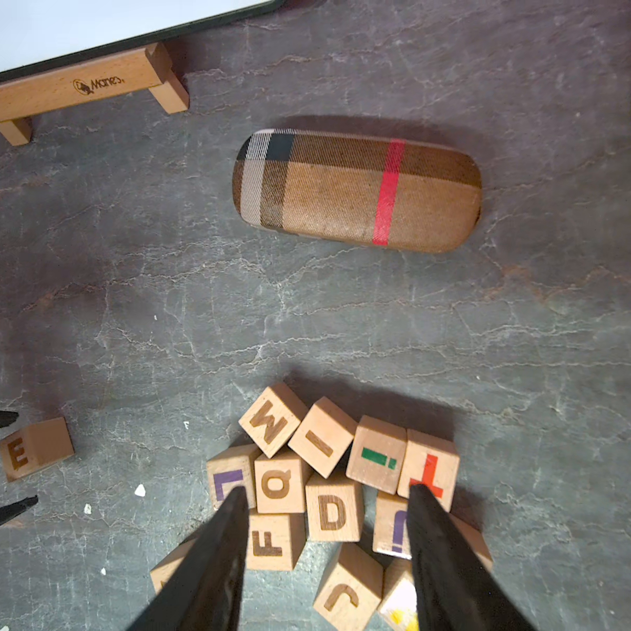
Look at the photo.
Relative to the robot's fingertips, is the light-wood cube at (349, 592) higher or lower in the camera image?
The light-wood cube at (349, 592) is lower in the camera image.
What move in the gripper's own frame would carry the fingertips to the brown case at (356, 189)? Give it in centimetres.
It's 1.7 centimeters to the right, 5.3 centimeters up and 16.0 centimeters forward in the gripper's frame.
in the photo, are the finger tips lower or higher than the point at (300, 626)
In the photo, the finger tips appear higher than the point at (300, 626).
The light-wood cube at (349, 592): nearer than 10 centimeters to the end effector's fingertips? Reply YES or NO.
NO
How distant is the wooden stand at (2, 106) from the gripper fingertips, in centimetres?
It's 34.5 centimeters.
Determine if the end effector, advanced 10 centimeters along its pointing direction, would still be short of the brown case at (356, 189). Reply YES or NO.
YES
